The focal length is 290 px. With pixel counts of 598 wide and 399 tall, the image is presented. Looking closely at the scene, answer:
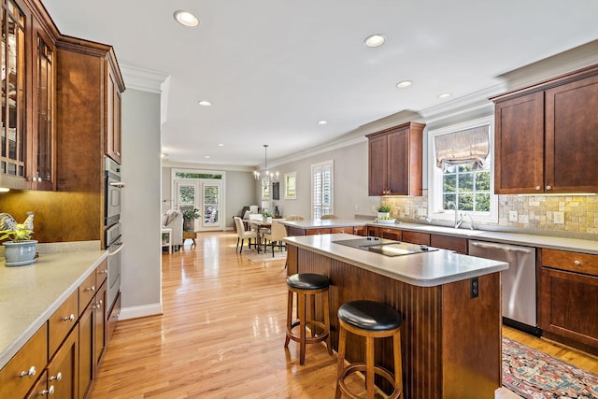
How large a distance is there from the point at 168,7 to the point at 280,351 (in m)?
2.76

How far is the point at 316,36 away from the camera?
238cm

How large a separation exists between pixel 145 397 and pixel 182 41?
268cm

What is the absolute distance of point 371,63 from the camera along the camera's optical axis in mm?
2822

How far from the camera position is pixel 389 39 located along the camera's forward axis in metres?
2.42

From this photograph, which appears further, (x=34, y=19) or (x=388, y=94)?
(x=388, y=94)

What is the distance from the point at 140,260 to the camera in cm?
305

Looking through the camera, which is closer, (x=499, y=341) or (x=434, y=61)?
(x=499, y=341)

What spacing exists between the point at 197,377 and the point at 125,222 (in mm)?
1743

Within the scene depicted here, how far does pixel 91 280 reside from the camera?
1743 mm

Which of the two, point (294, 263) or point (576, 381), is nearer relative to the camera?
point (576, 381)

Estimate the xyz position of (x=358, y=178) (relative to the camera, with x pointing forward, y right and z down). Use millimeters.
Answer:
(5812, 1202, -435)

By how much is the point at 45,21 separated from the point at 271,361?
2.81 meters

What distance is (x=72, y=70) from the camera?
6.98 ft

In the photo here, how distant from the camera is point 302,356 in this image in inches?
87.0

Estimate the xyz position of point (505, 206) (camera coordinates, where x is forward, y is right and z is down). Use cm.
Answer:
(346, 249, 9)

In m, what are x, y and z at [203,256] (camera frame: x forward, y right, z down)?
(6.20, -2.07, 1.23)

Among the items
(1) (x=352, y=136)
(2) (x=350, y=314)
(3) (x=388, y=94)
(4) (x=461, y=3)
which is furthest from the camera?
(1) (x=352, y=136)

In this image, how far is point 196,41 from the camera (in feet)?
8.00

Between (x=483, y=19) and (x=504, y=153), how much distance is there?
1564mm

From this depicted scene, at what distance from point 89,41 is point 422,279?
2.72 m

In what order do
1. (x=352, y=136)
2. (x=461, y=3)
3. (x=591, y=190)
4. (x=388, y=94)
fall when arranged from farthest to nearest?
(x=352, y=136) → (x=388, y=94) → (x=591, y=190) → (x=461, y=3)

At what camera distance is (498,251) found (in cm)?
288
